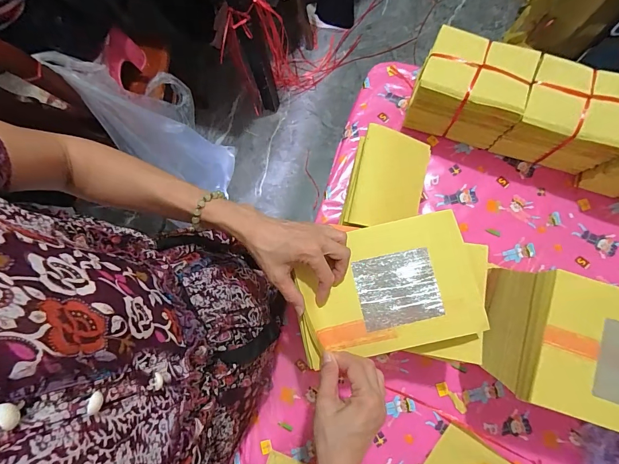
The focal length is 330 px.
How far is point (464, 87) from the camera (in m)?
0.532
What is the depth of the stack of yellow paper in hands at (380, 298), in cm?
42.9
